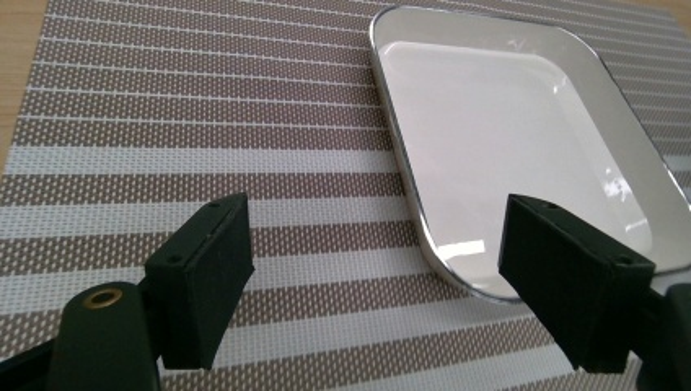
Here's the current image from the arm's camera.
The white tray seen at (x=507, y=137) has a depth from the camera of 19 centimeters.
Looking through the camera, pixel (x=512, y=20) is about 20 centimeters away.
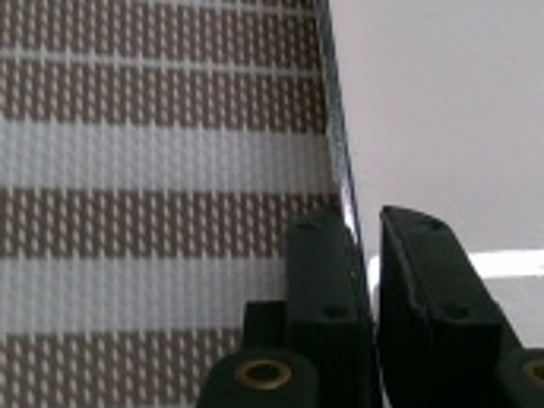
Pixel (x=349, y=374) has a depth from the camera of 7 centimeters.
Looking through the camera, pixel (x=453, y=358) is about 7 centimeters away.
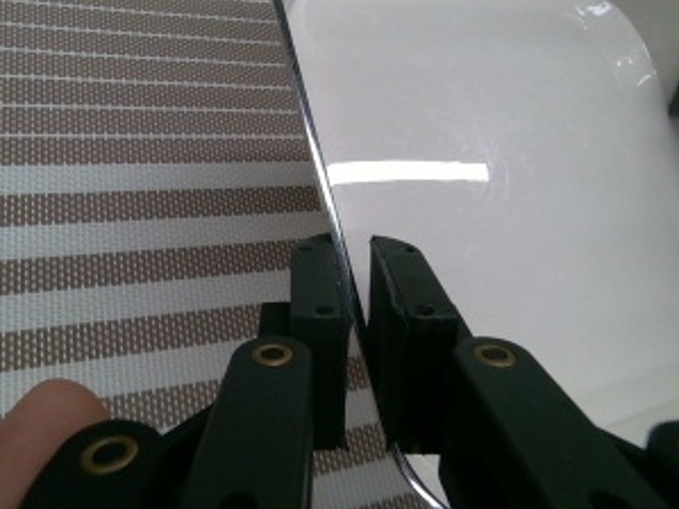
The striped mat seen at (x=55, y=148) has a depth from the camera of 16 centimeters.
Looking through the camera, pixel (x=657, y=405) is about 13 centimeters away.
